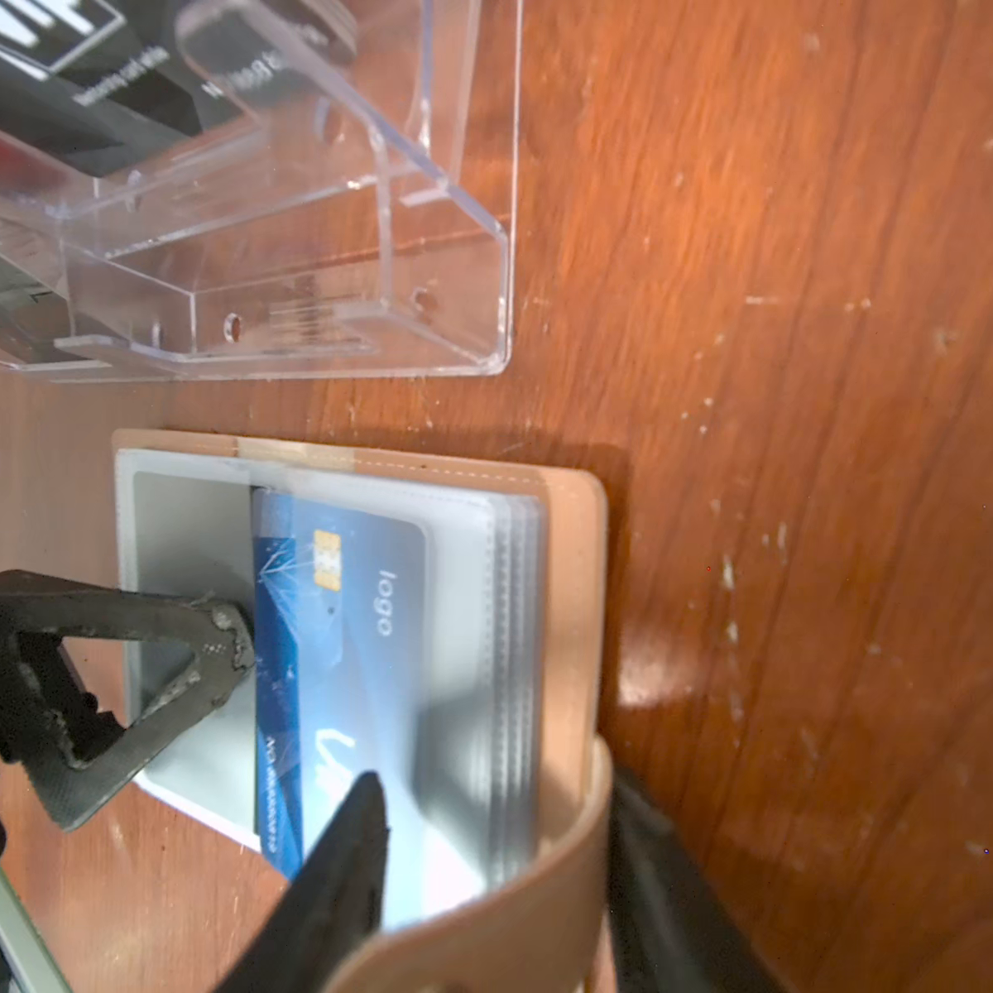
Horizontally, relative to the blue VIP credit card @ (333,655), is the tan card holder @ (573,531) left or right in the picture?
right
which vertical way in the frame should the gripper move to line up with the tan card holder @ (573,531)?
up
